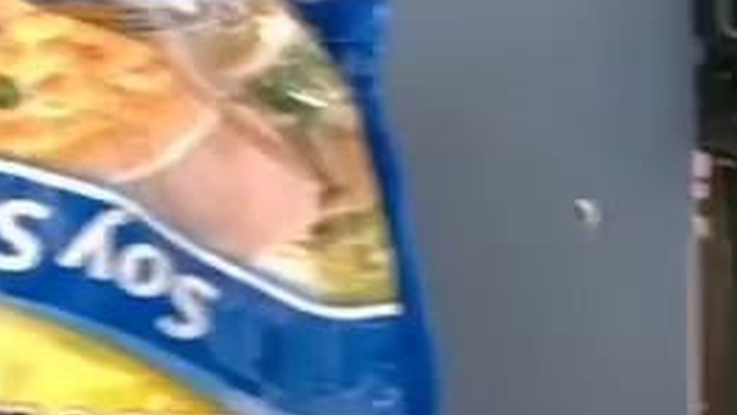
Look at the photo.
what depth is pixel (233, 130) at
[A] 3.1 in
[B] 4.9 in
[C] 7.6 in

[B]

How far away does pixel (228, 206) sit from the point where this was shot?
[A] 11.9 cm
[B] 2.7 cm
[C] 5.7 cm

[A]

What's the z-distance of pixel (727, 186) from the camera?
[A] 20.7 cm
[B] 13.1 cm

[A]

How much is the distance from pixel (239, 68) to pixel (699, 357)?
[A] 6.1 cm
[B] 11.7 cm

[B]

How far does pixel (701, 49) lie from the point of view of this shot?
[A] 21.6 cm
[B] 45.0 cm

[A]

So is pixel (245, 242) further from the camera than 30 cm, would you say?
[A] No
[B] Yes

[A]

